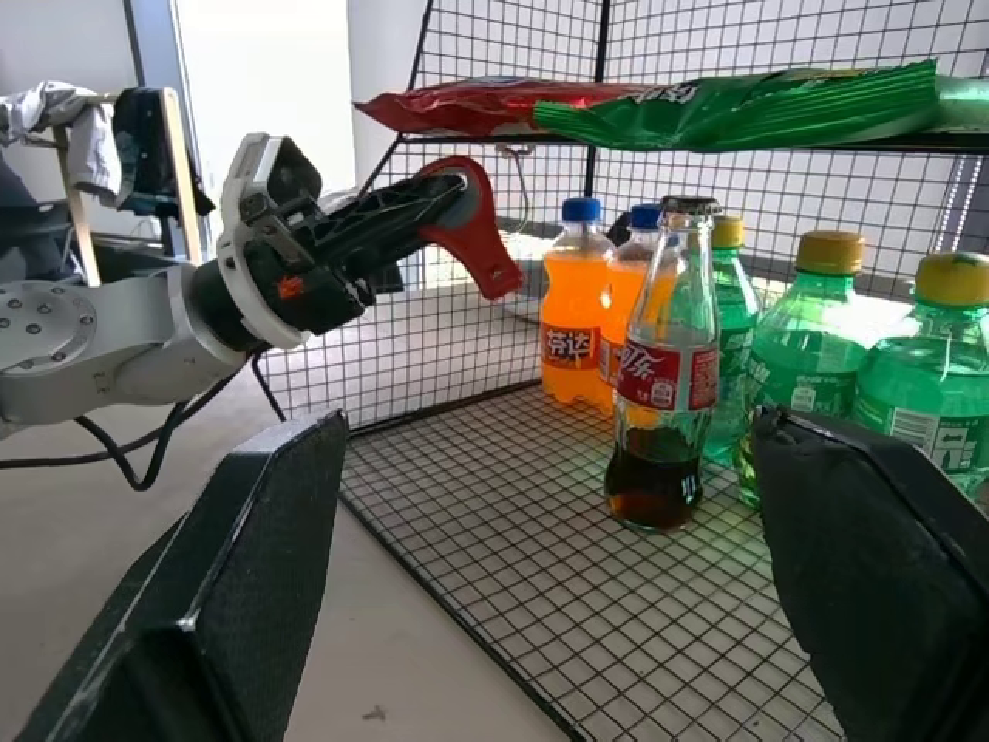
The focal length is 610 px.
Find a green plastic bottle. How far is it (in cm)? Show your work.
Location: (736, 297)
Opposite edges: (728, 466), (737, 219)
Apparent size = √((737 − 728)² + (466 − 219)²) = 247 px
True size ≈ 15.3 cm
Distance from the camera = focal length × true size ÷ apparent size = 610 × 15.3 ÷ 247 = 37.8 cm
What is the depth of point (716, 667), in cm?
24.9
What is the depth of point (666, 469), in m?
0.321
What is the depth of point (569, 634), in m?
0.265
